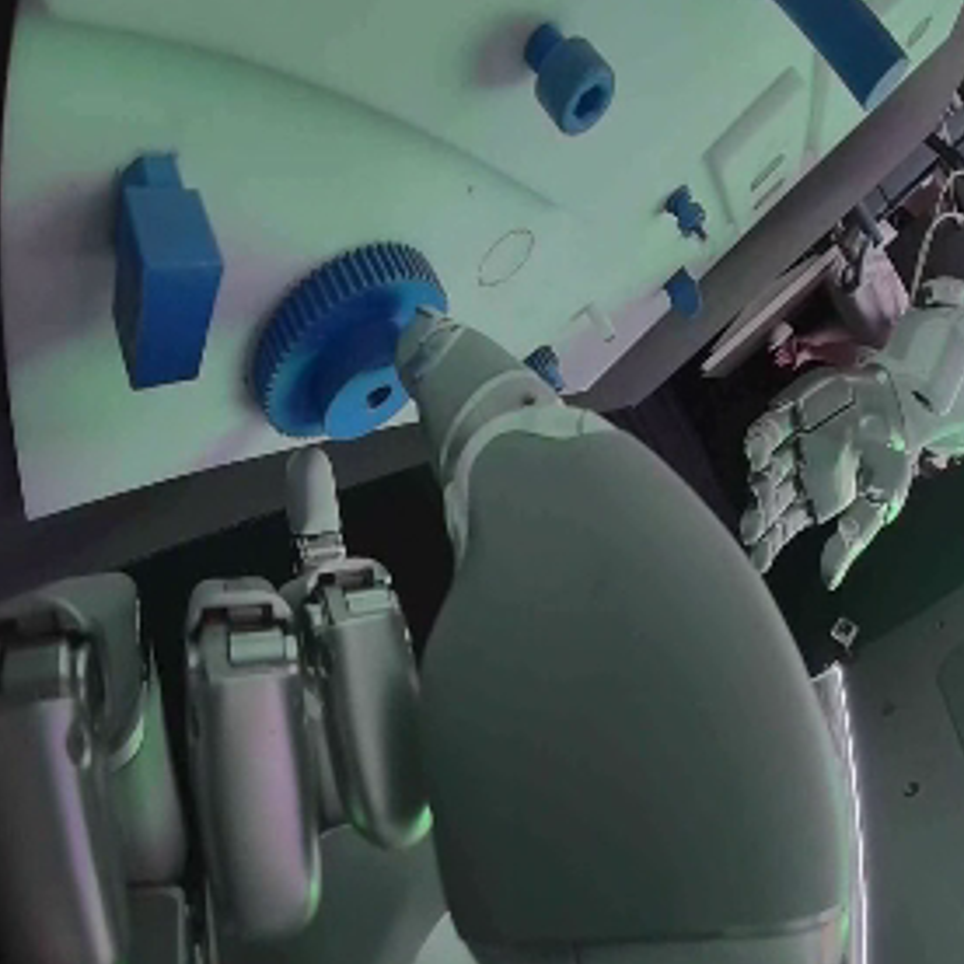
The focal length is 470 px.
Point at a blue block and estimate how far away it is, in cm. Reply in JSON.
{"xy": [158, 267], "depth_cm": 5.3}
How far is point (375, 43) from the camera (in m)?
0.056
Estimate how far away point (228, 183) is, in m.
0.073
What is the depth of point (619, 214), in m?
0.172
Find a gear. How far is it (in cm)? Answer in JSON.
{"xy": [344, 344], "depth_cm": 11.6}
